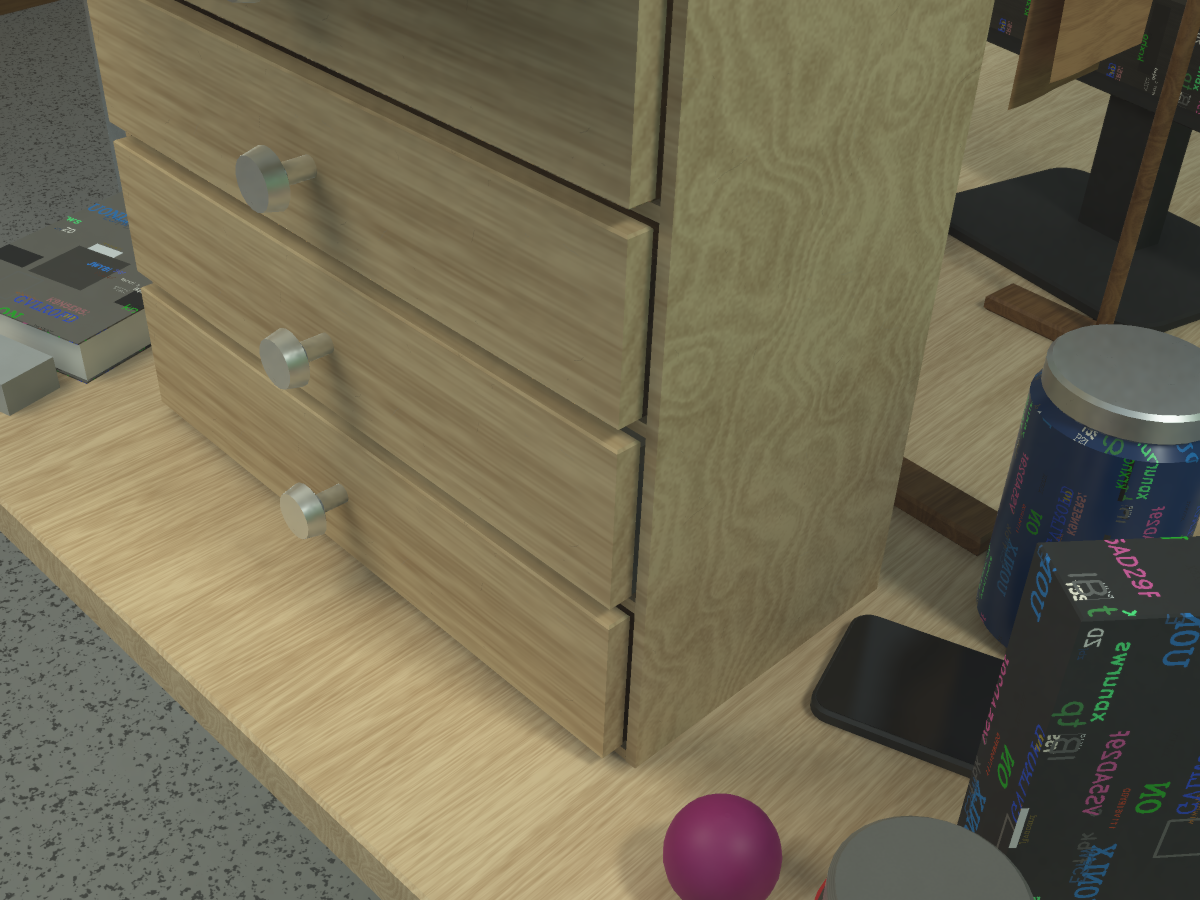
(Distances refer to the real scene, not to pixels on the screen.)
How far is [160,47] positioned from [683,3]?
322 millimetres

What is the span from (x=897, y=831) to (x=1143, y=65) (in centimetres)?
71.6

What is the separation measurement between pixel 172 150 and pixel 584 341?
288 millimetres

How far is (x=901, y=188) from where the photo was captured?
528 mm

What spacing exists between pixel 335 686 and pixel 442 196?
242mm

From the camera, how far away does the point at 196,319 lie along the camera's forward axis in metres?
0.721

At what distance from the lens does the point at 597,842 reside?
1.818 ft

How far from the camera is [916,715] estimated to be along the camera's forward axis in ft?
1.989

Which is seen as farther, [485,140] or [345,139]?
[345,139]

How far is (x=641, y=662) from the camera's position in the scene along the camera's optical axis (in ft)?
1.804

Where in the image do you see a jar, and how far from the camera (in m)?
(1097, 455), 0.568 m

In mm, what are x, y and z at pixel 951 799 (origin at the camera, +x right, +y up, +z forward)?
(150, -149, 578)

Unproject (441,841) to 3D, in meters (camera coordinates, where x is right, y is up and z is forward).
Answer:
(-0.065, -0.160, 0.552)

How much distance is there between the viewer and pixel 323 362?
624 mm

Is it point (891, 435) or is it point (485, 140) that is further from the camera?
point (891, 435)

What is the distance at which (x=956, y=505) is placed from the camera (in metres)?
0.727

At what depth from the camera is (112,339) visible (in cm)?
82.6
